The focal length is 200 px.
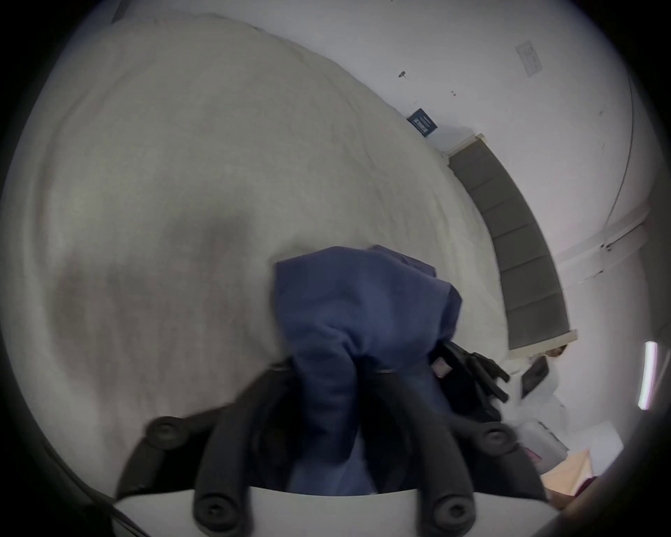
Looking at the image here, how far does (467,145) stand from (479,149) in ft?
0.304

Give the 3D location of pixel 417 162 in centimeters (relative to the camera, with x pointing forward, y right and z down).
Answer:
(43.6, 20.9, -27.4)

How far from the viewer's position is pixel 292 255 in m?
0.127

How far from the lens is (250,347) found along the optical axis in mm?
91

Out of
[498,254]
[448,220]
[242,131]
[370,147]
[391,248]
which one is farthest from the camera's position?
[498,254]

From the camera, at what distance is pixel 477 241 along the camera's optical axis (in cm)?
59.4

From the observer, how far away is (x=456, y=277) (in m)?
0.342

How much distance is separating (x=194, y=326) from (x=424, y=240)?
0.984ft

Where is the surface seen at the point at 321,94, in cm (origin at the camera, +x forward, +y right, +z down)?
(25.5, -2.4, -29.9)

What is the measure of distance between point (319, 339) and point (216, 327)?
0.178 ft

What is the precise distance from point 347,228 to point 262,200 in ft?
0.255

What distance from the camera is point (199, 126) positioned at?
104mm

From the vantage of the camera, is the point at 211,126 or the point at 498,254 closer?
the point at 211,126

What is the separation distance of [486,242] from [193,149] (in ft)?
3.018

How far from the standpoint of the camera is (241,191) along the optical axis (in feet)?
0.380

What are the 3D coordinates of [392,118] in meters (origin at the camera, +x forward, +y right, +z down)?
(0.532, 0.194, -0.512)

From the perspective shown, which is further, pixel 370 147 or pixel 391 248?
pixel 370 147

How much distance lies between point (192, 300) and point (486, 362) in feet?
0.851

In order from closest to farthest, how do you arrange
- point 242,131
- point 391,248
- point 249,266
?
point 249,266
point 242,131
point 391,248

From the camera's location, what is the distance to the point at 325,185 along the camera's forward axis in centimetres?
17.3

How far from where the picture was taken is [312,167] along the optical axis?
170 mm

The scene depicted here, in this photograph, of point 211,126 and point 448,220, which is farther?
point 448,220

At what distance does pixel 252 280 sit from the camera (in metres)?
0.104
